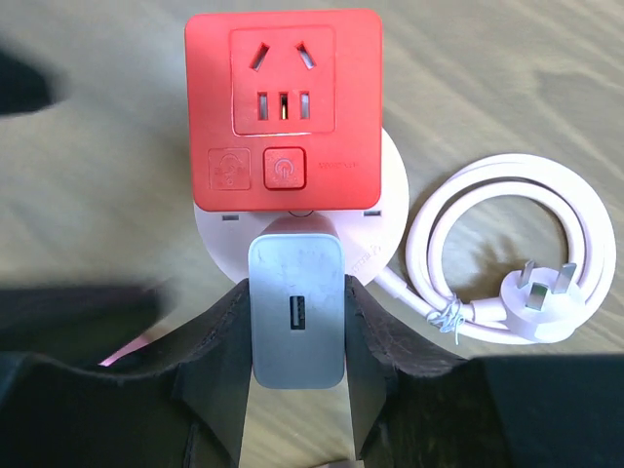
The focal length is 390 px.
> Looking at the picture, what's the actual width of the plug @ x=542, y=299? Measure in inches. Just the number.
1.4
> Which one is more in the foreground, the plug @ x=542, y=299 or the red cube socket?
red cube socket
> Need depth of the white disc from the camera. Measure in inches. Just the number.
7.1
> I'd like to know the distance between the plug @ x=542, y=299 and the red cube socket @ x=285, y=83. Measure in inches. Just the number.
6.2
